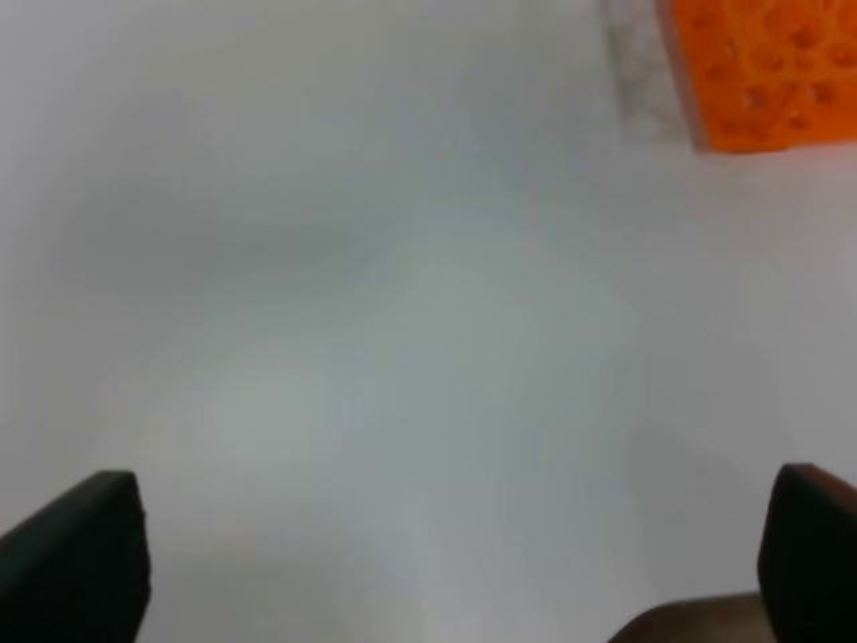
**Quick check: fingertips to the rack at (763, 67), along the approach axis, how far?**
30.1 centimeters.

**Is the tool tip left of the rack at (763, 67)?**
Yep.

